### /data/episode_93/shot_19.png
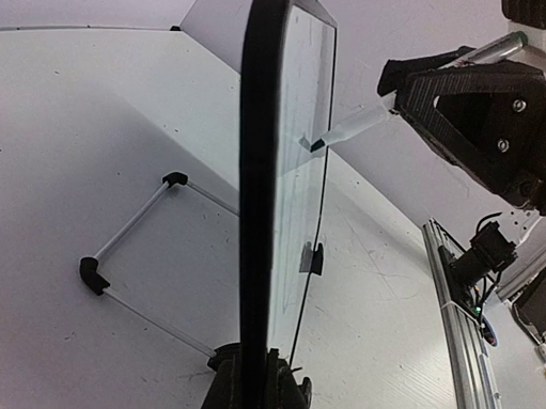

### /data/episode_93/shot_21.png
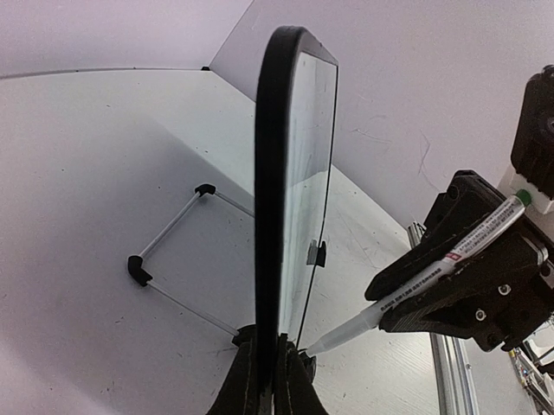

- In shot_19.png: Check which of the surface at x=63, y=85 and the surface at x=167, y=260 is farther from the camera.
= surface at x=63, y=85
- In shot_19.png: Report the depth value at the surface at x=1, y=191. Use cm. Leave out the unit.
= 20.0
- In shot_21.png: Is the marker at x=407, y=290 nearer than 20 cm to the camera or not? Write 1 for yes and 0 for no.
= 1
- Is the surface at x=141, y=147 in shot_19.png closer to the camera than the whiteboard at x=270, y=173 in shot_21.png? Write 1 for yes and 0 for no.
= 0
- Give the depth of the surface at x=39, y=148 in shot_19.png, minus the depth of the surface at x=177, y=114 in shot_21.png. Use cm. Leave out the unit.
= -20.1
